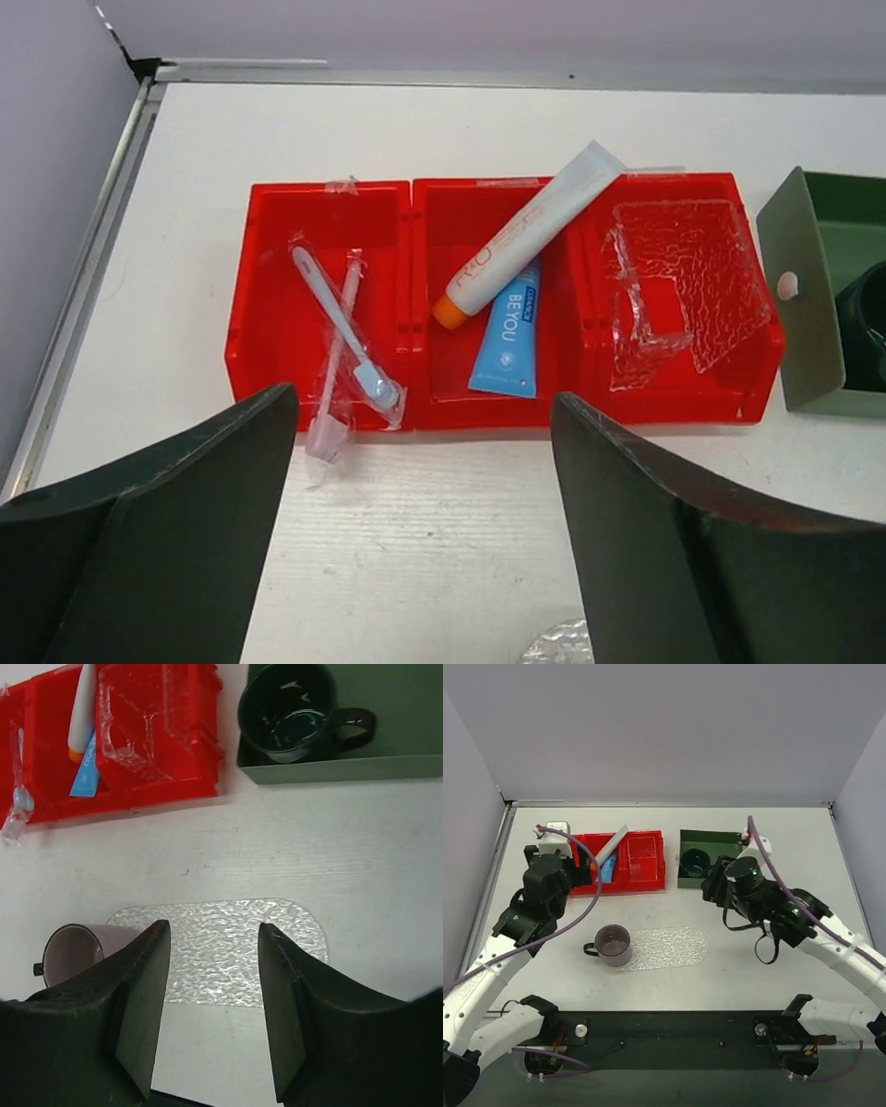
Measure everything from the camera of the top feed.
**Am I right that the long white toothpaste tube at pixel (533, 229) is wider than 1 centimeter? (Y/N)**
Y

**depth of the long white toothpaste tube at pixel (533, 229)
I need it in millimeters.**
384 millimeters

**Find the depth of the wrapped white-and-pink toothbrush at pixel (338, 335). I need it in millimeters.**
397 millimeters

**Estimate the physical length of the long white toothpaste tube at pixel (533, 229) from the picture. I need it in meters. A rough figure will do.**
0.17 meters

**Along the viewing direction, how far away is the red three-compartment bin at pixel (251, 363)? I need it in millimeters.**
368 millimeters

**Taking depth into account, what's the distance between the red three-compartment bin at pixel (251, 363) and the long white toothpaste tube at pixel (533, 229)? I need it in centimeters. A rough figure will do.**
22 centimeters

